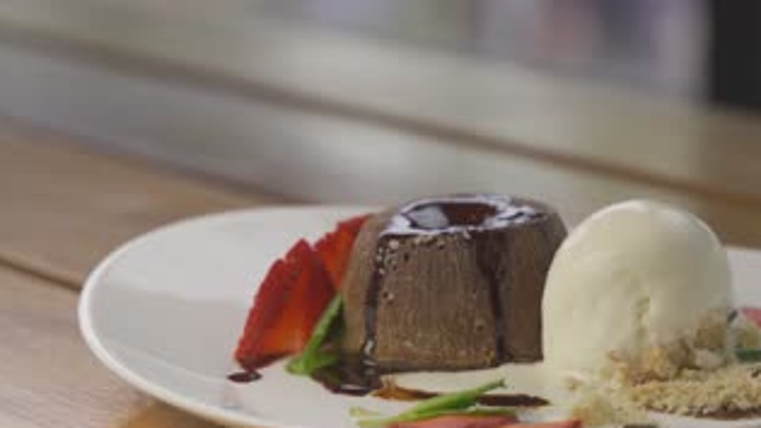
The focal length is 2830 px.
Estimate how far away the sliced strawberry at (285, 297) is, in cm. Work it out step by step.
Edge pixels: (316, 252), (244, 370)
Real span ~ 3.9 cm
Span in the image = sqrt((316 - 244)**2 + (370 - 252)**2) = 138 px
Distance = focal length * real span / span in the image = 2830 * 3.9 / 138 = 80.0 cm
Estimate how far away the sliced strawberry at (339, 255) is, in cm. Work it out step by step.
Edge pixels: (365, 214), (335, 288)
Real span ~ 2.4 cm
Span in the image = sqrt((365 - 335)**2 + (288 - 214)**2) = 80 px
Distance = focal length * real span / span in the image = 2830 * 2.4 / 80 = 84.9 cm
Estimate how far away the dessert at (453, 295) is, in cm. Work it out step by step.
Edge pixels: (342, 282), (545, 282)
Real span ~ 5.7 cm
Span in the image = 545 - 342 = 203 px
Distance = focal length * real span / span in the image = 2830 * 5.7 / 203 = 79.5 cm
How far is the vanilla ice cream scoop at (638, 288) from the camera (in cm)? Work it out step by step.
Edge pixels: (542, 294), (734, 293)
Real span ~ 5.2 cm
Span in the image = sqrt((734 - 542)**2 + (294 - 293)**2) = 192 px
Distance = focal length * real span / span in the image = 2830 * 5.2 / 192 = 76.6 cm
